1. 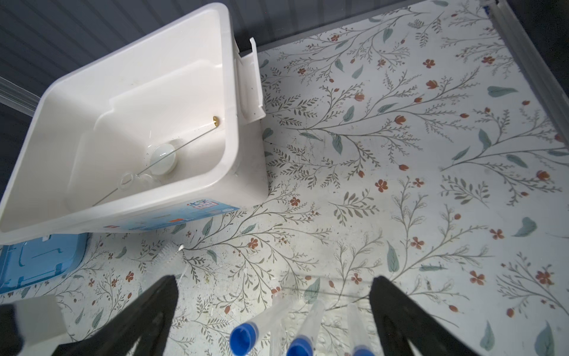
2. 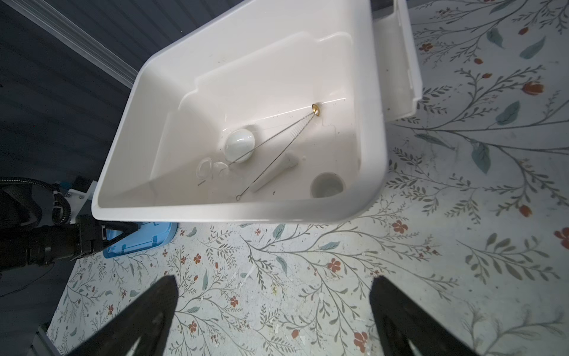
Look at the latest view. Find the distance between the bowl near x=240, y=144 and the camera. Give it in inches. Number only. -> 14.8
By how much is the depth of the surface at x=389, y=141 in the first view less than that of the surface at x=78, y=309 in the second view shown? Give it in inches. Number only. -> 6.9
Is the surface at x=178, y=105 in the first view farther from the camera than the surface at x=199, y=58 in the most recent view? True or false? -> True
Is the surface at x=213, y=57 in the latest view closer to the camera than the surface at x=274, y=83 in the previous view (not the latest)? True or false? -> True
